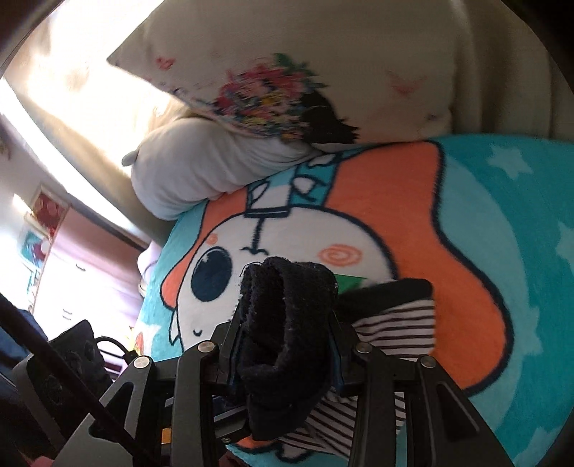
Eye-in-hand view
Q1. Could you work out the distance between the striped pants at pixel <395, 323> and the cushion at pixel <287, 83>? In cm, please. Round it.
A1. around 21 cm

Q2. Could you work out the distance between the pillow at pixel <201, 169> and the navy waistband at pixel <287, 287>? In cm, please. Round it.
A2. around 29 cm

Q3. Could you work out the distance between point <282, 174> and the blanket at pixel <395, 201>? In cm, please. Round it.
A3. around 18 cm

Q4. Could you work out the distance between point <168, 183> and point <261, 403>? In cm, please. Round it.
A4. around 38 cm

Q5. Could you work out the distance between point <126, 253> and point <126, 207>? In cm, please. Round it.
A5. around 121 cm

Q6. Could you work out the distance between point <156, 137> and point <265, 361>? In cm, please. Round it.
A6. around 40 cm

Q7. What's the range from the camera to the striped pants at pixel <395, 323>? In cm, please. Round it.
A7. around 13 cm

